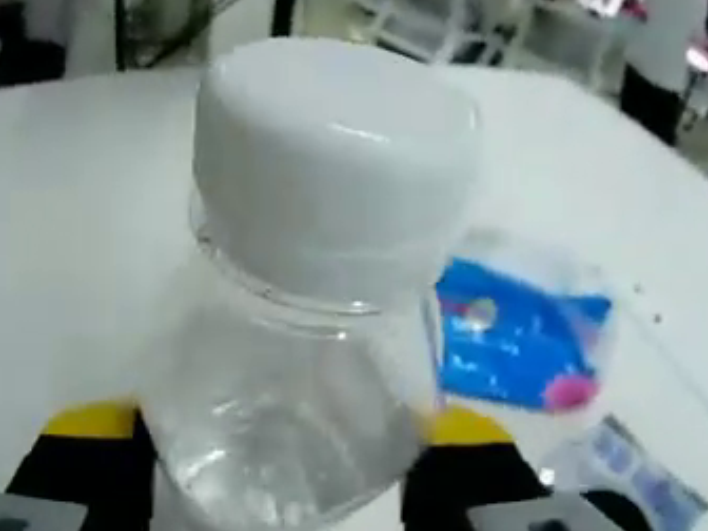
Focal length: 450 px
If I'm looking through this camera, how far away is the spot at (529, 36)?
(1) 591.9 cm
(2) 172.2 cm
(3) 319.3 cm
(2) 172.2 cm
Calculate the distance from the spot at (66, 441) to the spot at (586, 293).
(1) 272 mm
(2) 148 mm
(1) 272 mm
